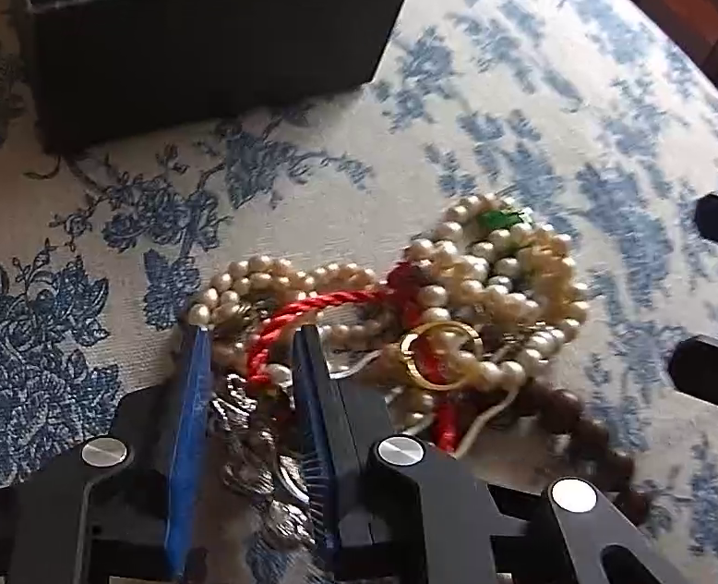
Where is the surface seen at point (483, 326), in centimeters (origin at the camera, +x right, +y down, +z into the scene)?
(3.5, 1.0, 15.8)

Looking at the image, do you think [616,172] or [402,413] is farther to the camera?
[616,172]

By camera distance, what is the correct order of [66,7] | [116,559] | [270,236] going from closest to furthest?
1. [116,559]
2. [66,7]
3. [270,236]

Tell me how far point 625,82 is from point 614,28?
0.067 m

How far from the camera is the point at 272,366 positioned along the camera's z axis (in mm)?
132

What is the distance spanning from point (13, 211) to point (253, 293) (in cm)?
7.5

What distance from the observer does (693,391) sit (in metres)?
0.131

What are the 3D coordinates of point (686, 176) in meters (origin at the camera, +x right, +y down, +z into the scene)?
(0.176, -0.052, 0.261)

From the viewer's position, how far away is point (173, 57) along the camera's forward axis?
0.480 feet

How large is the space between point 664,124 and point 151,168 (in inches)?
10.69

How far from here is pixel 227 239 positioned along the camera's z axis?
0.162 metres

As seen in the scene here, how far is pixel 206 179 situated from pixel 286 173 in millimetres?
27

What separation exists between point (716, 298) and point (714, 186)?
8.2 centimetres

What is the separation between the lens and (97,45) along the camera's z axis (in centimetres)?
12.8

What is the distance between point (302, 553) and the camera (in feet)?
0.419

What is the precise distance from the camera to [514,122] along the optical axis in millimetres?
232

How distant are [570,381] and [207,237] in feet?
0.406

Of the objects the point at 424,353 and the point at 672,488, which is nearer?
the point at 424,353

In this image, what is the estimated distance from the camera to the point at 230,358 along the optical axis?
0.455 feet

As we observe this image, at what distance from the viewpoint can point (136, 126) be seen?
0.164 metres

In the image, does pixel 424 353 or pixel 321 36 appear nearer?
pixel 424 353

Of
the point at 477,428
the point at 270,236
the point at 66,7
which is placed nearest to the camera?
the point at 66,7

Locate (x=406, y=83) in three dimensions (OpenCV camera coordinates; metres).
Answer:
(0.021, -0.084, 0.222)
